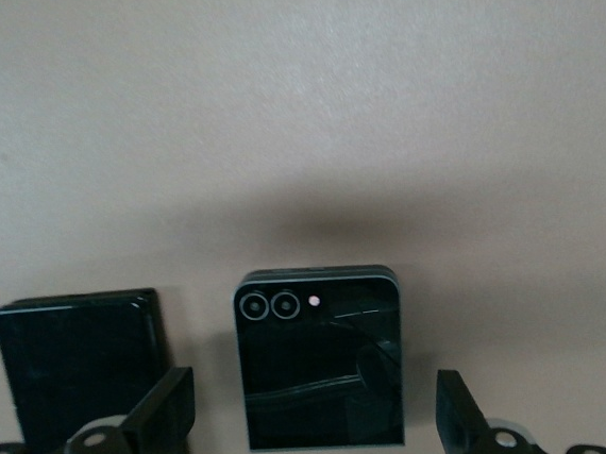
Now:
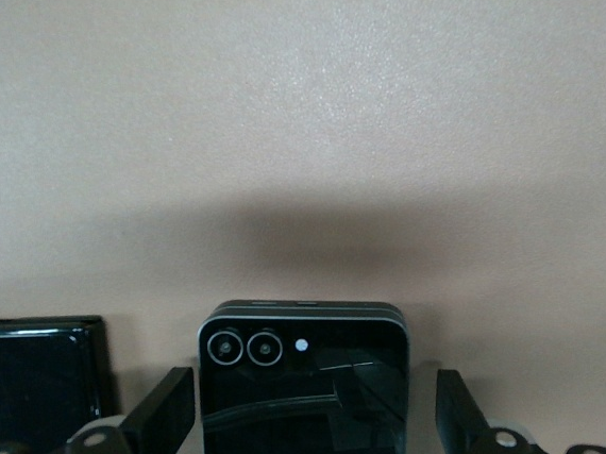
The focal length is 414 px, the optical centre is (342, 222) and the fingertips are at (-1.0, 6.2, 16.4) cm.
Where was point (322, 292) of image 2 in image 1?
[331, 260]
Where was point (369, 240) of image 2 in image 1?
[367, 216]
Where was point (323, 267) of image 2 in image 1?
[331, 239]
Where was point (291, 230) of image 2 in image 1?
[303, 210]
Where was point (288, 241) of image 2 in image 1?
[301, 220]
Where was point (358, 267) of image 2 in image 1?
[359, 238]
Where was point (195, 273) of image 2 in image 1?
[227, 250]
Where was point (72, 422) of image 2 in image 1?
[137, 373]
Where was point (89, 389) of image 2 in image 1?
[150, 345]
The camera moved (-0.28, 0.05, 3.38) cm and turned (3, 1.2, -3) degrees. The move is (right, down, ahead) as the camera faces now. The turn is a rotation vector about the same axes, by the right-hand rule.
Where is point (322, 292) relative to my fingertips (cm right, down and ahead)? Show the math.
In image 1: (331, 260)
Lens distortion: small, but there's too little parallax to triangulate reliably
Depth by eye ≈ 14.9 cm
Right of the camera = (x − centre x) × depth ÷ focal length = (322 − 342) × 14.9 ÷ 414 = -0.7 cm
Down from the camera = (y − centre y) × depth ÷ focal length = (292 − 222) × 14.9 ÷ 414 = 2.5 cm
Offset = (right, down, depth) − fingertips = (-0.7, 2.5, 14.9) − (-1.0, 6.2, 16.4) = (0.3, -3.7, -1.5) cm
Between the fingers? no
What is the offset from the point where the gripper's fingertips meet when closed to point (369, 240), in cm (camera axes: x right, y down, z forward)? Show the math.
In image 1: (367, 216)
Lens distortion: small
Corrected for the turn = (367, 216) rotated by (-3, -1.2, 3) degrees = (358, 239)
Parallax in x = 358 − 369 = -11 px
Pixels from centre = 358 − 342 = 16 px
Depth = (focal length × move right − pixels from centre × move ahead) ÷ parallax = (414 × (-0.28) − 16 × 3.38) ÷ (-11) = (-115.92 − 54.08) ÷ (-11) = -170 ÷ (-11) = 15.5 cm
Right of the camera = (x − centre x) × depth ÷ focal length = (369 − 342) × 15.5 ÷ 414 = 1.0 cm
Down from the camera = (y − centre y) × depth ÷ focal length = (240 − 222) × 15.5 ÷ 414 = 0.7 cm
Offset = (right, down, depth) − fingertips = (1.0, 0.7, 15.5) − (-1.0, 6.2, 16.4) = (2.0, -5.5, -0.9) cm
Between the fingers? no
